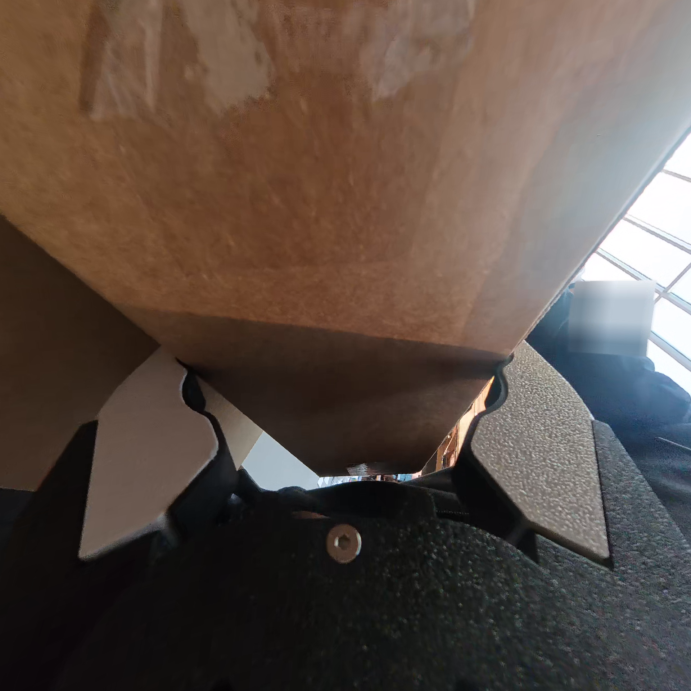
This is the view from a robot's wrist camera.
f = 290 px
more remote of the surface at (x=44, y=376) and the surface at (x=448, y=226):
The surface at (x=44, y=376)
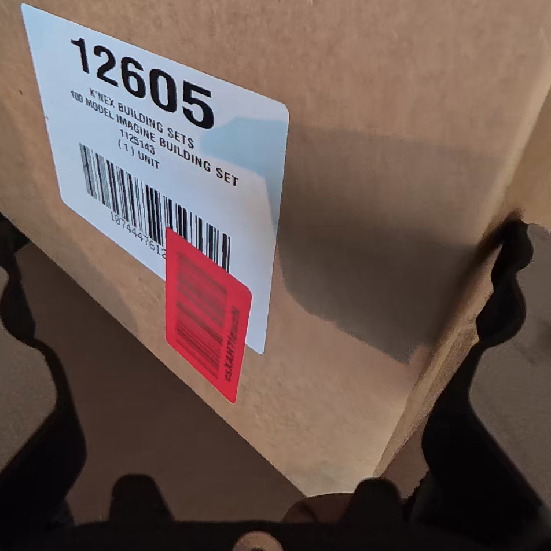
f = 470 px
more remote of the surface at (x=85, y=309) and the surface at (x=171, y=80):
The surface at (x=85, y=309)
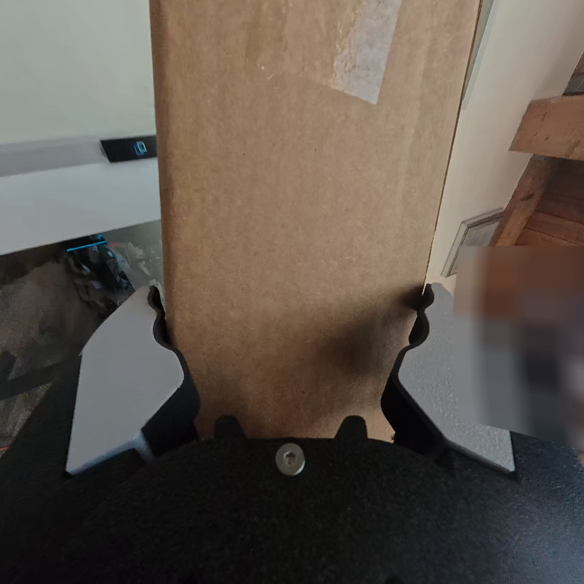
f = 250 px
more remote of the surface at (x=504, y=213) and the surface at (x=17, y=388):
The surface at (x=504, y=213)
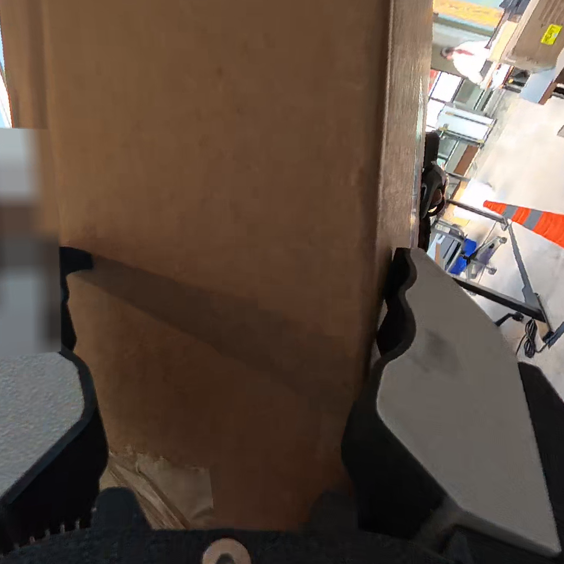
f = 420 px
more remote of the surface at (x=553, y=292) and the surface at (x=158, y=426):
The surface at (x=553, y=292)
